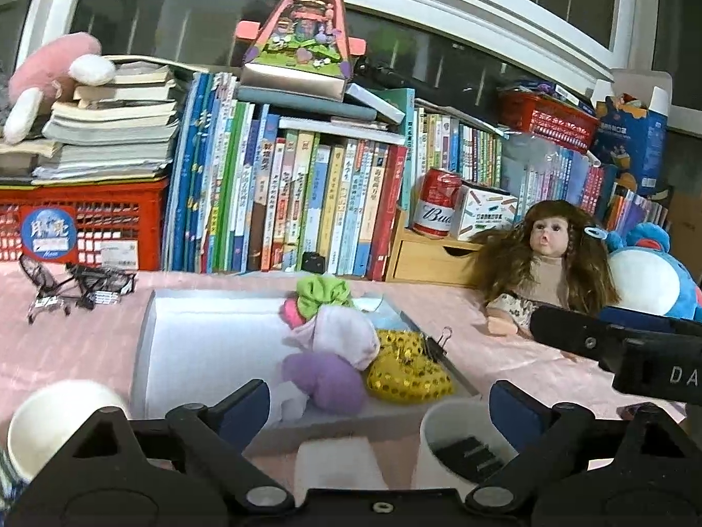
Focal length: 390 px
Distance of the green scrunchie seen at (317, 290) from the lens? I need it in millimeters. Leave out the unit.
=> 407
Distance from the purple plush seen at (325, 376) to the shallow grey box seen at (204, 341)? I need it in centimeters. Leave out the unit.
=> 15.2
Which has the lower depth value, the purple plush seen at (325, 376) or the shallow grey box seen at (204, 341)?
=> purple plush
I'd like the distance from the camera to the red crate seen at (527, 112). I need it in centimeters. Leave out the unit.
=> 69.3
